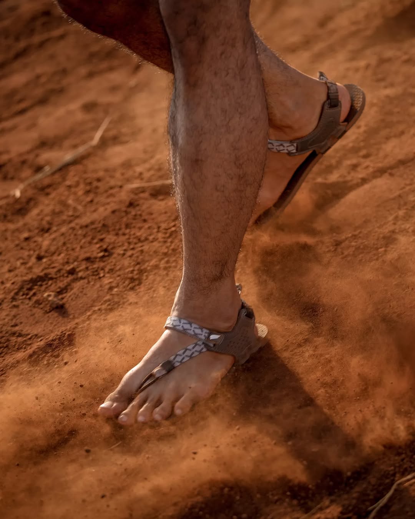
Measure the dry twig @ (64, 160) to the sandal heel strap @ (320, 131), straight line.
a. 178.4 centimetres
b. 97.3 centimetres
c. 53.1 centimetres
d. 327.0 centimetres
c.
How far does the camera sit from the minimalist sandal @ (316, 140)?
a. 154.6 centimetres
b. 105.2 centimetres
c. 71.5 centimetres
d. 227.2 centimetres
b.
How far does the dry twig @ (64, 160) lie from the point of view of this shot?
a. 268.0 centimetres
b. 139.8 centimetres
b.
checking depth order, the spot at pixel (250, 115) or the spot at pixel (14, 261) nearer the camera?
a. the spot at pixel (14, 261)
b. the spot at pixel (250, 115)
b.
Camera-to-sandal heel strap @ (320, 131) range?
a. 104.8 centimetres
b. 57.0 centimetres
a.
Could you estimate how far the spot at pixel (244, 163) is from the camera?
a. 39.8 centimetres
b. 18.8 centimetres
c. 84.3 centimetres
c.
